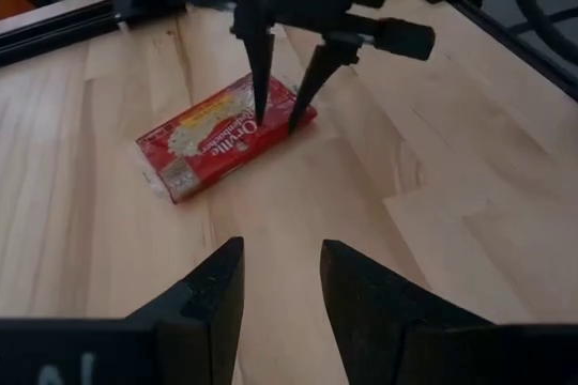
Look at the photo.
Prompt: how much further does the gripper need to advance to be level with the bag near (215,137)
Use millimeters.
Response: Still 240 millimeters.

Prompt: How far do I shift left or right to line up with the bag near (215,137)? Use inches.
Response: 2.0 inches left to line up with the bag near (215,137).

